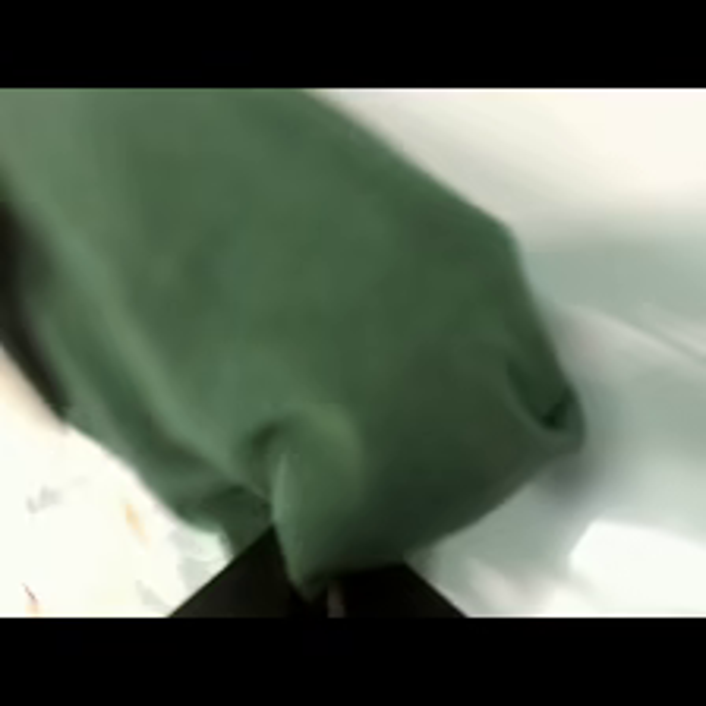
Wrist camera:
* **distance from camera to the surface at x=584, y=575:** 15.2 cm
* **the surface at x=382, y=133 distance to camera:** 15.1 cm
* **direct distance the surface at x=578, y=442–the surface at x=382, y=133:** 7.5 cm
* **range to the surface at x=527, y=231:** 13.1 cm
* **the surface at x=578, y=442 z distance from camera:** 14.1 cm
* **the surface at x=657, y=364 depth value:** 12.1 cm
